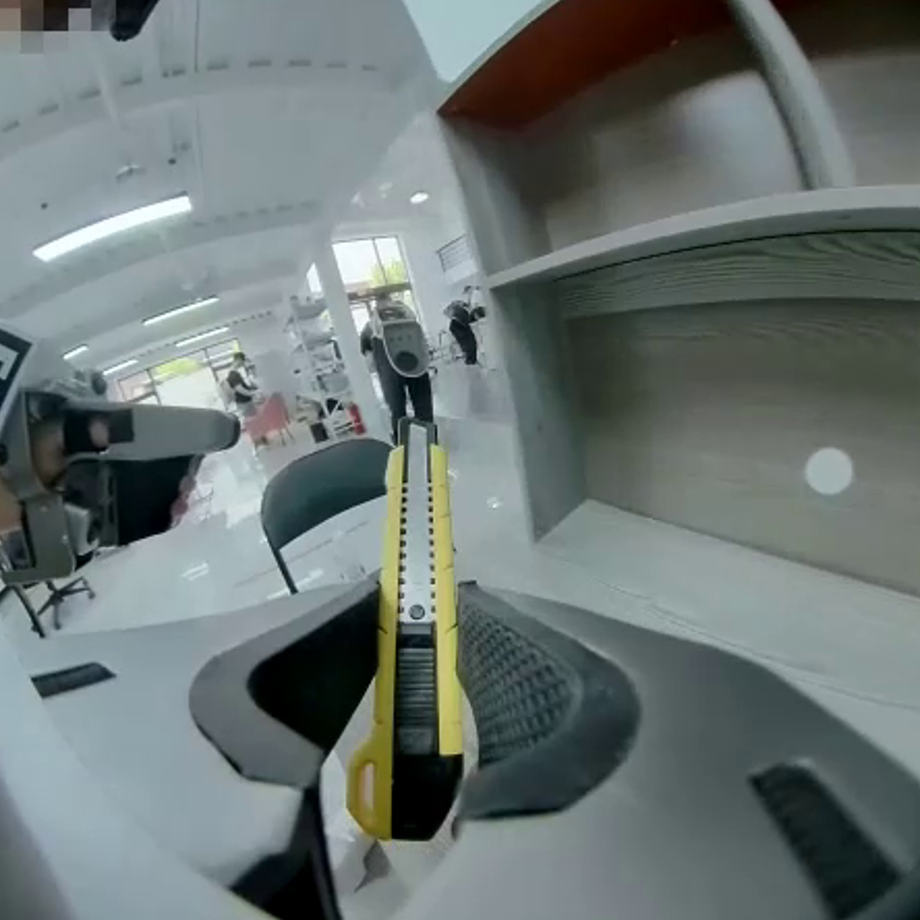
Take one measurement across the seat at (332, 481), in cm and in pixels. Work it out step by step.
Physical size ~ 40.6 cm
Opposite edges: (271, 548), (371, 440)
Size in the image = sqrt((371 - 271)**2 + (548 - 440)**2) = 147 px
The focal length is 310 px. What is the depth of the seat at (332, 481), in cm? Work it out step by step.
Depth = focal length * physical size / size in the image = 310 * 40.6 / 147 = 85.6 cm
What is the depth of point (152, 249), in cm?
237.8
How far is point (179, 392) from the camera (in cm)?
417.8
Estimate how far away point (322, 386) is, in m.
4.334
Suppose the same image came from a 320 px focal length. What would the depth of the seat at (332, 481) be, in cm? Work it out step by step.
Depth = focal length * physical size / size in the image = 320 * 40.6 / 147 = 88.4 cm
